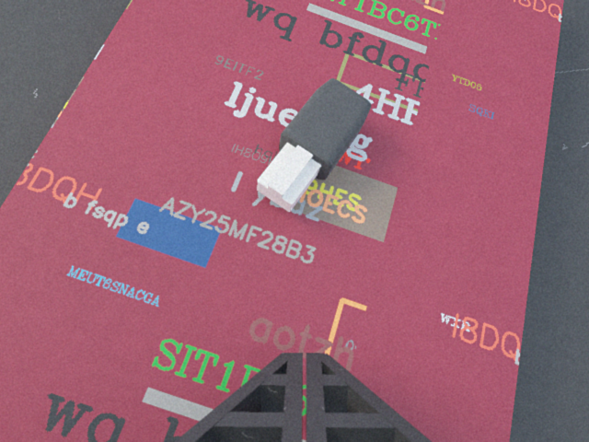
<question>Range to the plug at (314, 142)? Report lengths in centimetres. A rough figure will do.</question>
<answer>11</answer>
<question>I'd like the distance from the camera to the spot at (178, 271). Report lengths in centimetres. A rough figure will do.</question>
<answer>11</answer>
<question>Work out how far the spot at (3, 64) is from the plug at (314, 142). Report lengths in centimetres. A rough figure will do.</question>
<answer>11</answer>
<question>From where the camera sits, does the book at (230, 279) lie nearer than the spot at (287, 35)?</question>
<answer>Yes</answer>
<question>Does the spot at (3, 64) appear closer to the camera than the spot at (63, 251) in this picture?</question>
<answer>No</answer>
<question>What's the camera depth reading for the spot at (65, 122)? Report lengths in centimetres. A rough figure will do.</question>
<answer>12</answer>
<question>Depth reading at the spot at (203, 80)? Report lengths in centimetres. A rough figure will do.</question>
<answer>13</answer>
